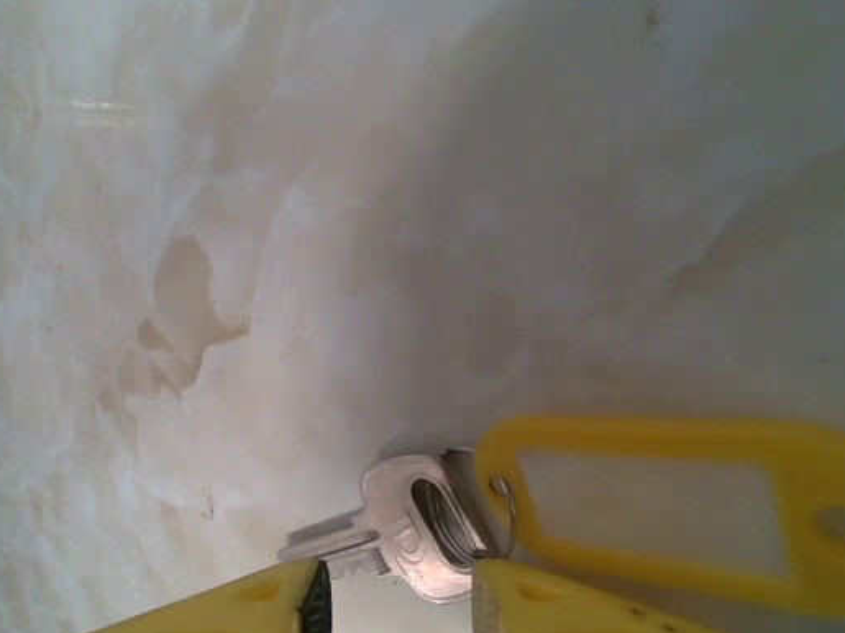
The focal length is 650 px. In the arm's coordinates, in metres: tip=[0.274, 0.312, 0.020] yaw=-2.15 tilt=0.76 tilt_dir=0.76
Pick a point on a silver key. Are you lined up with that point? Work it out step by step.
Silver key: pixel (414, 533)
Where the gripper would land if lowered vertically: (446, 558)
Offset right in the picture ≈ -0.008 m
Offset up in the picture ≈ 0.001 m
Picture right, in the arm's axes = (cos(yaw), sin(yaw)) = (cos(-2.15), sin(-2.15)) = (-0.547, -0.837)
Picture up, in the arm's axes = (-sin(yaw), cos(yaw)) = (0.837, -0.547)
Move = offset right × picture right + offset up × picture up = -0.008 × (-0.547, -0.837) + 0.001 × (0.837, -0.547) = (0.005, 0.006) m
Goal = tip + move = (0.274, 0.312) + (0.005, 0.006) = (0.279, 0.318) m
Length of the move = √(0.005² + 0.006²) = 0.008 m
Lined up (within 0.02 m)? 0.008 < 0.02, so yes
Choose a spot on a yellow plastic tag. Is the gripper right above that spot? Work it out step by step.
Yellow plastic tag: pixel (693, 496)
Where the gripper would land if lowered vertically: (446, 558)
Offset right in the picture ≈ 0.034 m
Offset up in the picture ≈ 0.023 m
Picture right, in the arm's axes = (cos(yaw), sin(yaw)) = (cos(-2.15), sin(-2.15)) = (-0.547, -0.837)
Picture up, in the arm's axes = (-sin(yaw), cos(yaw)) = (0.837, -0.547)
Move = offset right × picture right + offset up × picture up = 0.034 × (-0.547, -0.837) + 0.023 × (0.837, -0.547) = (0.001, -0.041) m
Goal = tip + move = (0.274, 0.312) + (0.001, -0.041) = (0.275, 0.271) m
Length of the move = √(0.001² + (-0.041)²) = 0.041 m
Lined up (within 0.02 m)? 0.041 ≥ 0.02, so no
